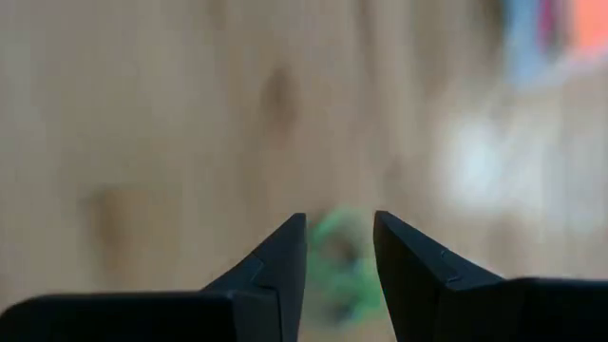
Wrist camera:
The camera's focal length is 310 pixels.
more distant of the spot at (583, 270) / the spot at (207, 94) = The spot at (583, 270).
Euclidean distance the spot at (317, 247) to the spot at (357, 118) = 0.094 m.
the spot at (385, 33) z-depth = 0.228 m.
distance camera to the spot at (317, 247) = 0.210 m.
